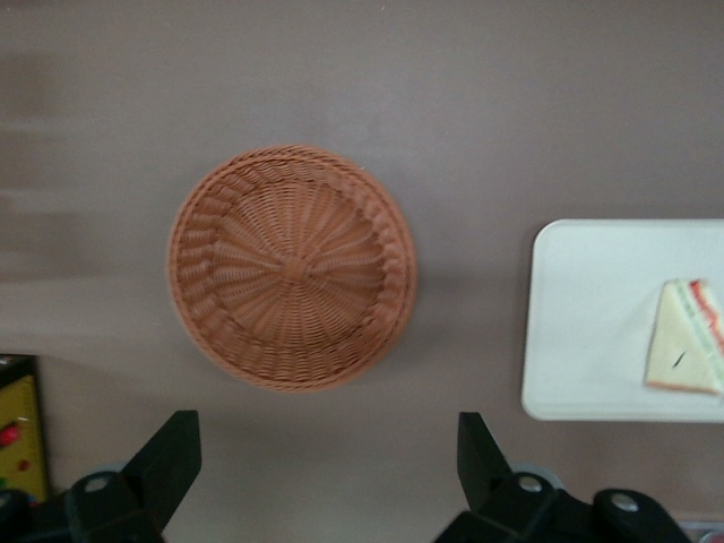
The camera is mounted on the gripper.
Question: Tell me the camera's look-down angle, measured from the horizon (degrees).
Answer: 80

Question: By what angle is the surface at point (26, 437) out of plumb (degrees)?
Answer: 0

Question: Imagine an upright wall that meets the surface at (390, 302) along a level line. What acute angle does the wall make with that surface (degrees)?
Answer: 36

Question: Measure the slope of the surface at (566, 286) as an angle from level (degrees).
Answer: 1

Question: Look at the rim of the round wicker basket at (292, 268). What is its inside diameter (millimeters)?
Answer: 273

